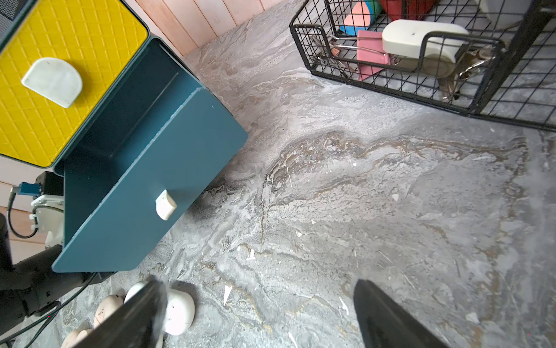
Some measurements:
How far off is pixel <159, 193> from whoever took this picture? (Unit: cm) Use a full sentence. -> Pixel <159, 193> sits 17.5 centimeters from the camera.
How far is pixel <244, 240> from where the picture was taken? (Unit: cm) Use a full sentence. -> Pixel <244, 240> is at a depth of 24.8 centimeters.
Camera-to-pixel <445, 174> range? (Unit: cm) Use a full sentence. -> The estimated depth of pixel <445, 174> from the camera is 18.5 centimeters.
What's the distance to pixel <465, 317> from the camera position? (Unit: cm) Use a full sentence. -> From the viewpoint of this photo, pixel <465, 317> is 15.0 centimeters away.
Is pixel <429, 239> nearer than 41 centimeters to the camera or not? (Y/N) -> Y
